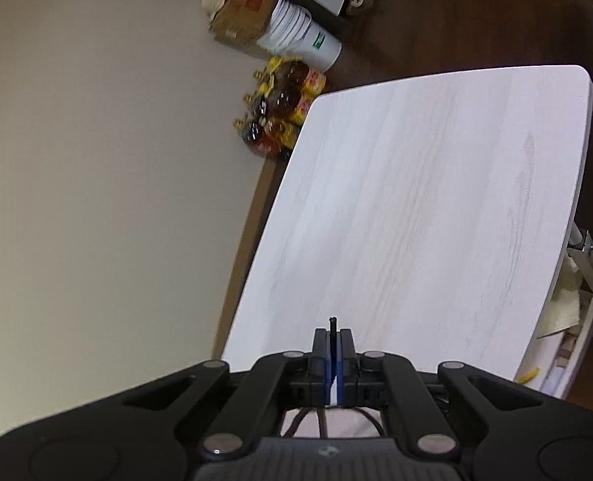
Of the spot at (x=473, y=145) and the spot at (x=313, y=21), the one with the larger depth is the spot at (x=313, y=21).
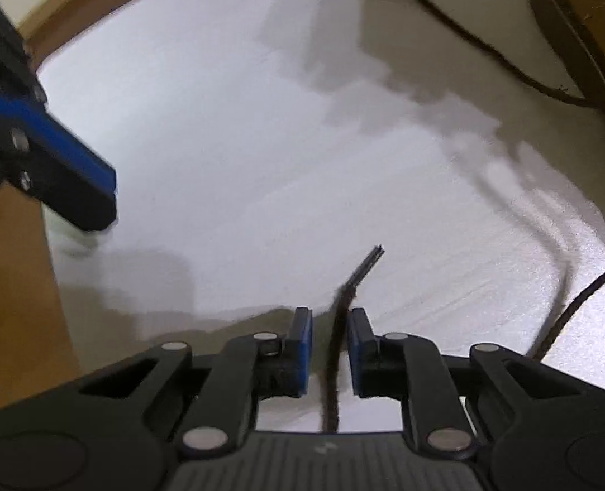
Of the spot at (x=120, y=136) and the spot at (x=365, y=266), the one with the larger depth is the spot at (x=120, y=136).
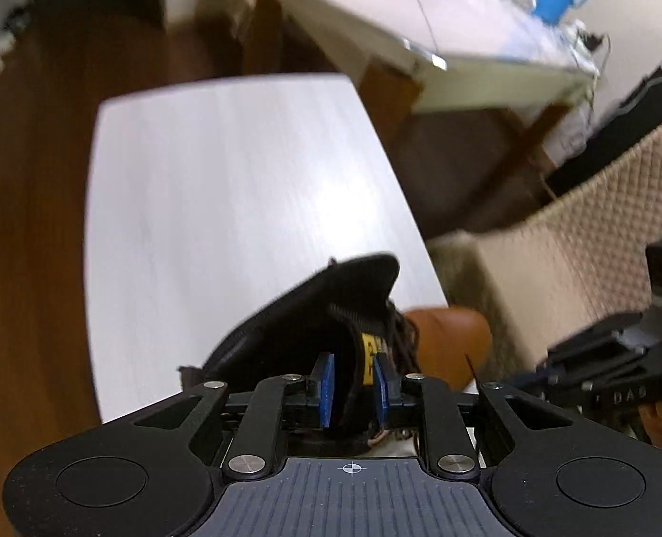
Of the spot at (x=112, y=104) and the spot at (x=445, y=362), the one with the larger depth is the spot at (x=112, y=104).
